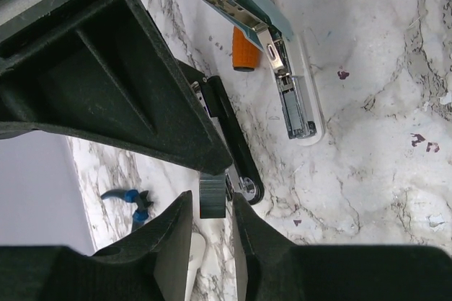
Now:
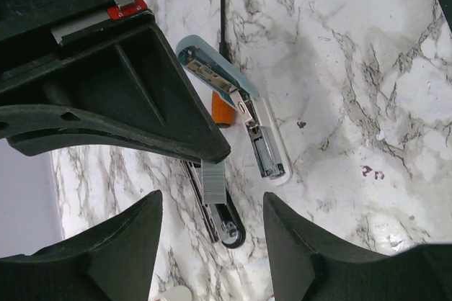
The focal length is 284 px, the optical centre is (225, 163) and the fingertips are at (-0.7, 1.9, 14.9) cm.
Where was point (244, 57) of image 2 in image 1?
out of view
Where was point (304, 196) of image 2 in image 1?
[335, 160]
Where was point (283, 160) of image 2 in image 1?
[315, 118]
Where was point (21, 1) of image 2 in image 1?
out of view
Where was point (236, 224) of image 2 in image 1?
[255, 181]
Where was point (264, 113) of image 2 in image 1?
[298, 57]
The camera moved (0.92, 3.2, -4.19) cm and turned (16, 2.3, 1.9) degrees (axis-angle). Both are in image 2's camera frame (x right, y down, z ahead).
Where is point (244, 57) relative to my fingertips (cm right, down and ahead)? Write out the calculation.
Match in image 1: out of view, so can't triangulate
Estimated depth: about 34.1 cm
Right of the camera = (x - centre x) * depth / focal length = (244 - 225) * 34.1 / 284 = 2.3 cm
Down from the camera = (y - centre y) * depth / focal length = (57 - 163) * 34.1 / 284 = -12.7 cm
From the fingertips = (right, down, depth) - fingertips = (2.3, -12.7, 34.1) - (-0.7, 1.9, 14.9) = (3.0, -14.6, 19.2) cm
Between the fingers? no
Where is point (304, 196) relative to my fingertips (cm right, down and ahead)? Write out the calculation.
Match in image 1: (335, 160)
Lens distortion: small
Without the rotation = (335, 160) rotated by (-16, -2.3, -1.9) degrees = (327, 237)
Shift in y = 237 - 196 = 41 px
Pixels from centre = 237 - 163 = 74 px
Depth = (focal length * move down - pixels from centre * move ahead) / shift = (284 * 3.2 - 74 * (-4.19)) / 41 = (908.8 - (-310.06)) / 41 = 1218.86 / 41 = 29.7 cm
Right of the camera = (x - centre x) * depth / focal length = (304 - 225) * 29.7 / 284 = 8.3 cm
Down from the camera = (y - centre y) * depth / focal length = (196 - 163) * 29.7 / 284 = 3.5 cm
From the fingertips = (right, down, depth) - fingertips = (8.3, 3.5, 29.7) - (-0.7, 1.9, 14.9) = (9.0, 1.6, 14.8) cm
Between the fingers? no
